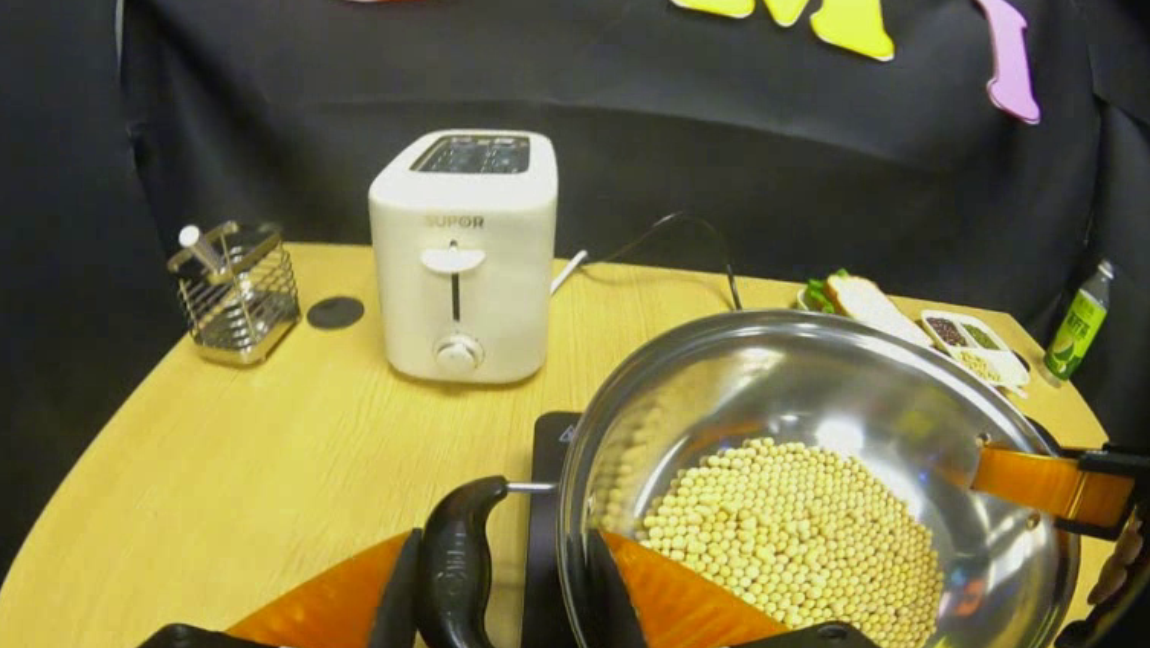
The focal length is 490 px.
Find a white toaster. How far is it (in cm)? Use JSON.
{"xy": [466, 190], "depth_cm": 26.3}
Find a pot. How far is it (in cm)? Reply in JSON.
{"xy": [799, 376], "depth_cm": 22.1}
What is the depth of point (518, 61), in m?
0.479
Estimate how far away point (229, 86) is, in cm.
46.6
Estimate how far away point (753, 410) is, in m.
0.224
